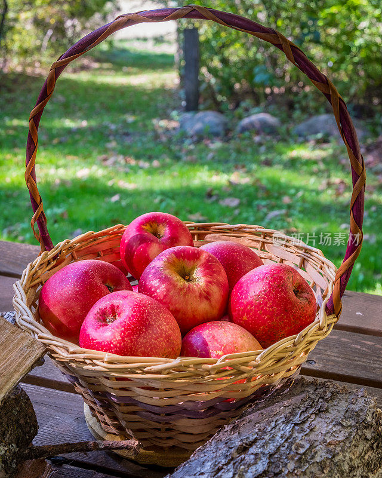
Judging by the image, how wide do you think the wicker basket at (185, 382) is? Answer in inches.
Roughly 9.8 in.
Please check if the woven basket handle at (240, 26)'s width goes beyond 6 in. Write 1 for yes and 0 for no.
1
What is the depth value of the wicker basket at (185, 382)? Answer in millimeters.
The camera is 542 mm from the wicker basket at (185, 382).
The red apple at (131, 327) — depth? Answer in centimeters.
59.0 cm or so.
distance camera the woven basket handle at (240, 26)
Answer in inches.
Somewhere near 25.0 in.
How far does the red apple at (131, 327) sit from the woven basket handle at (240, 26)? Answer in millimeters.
279 mm
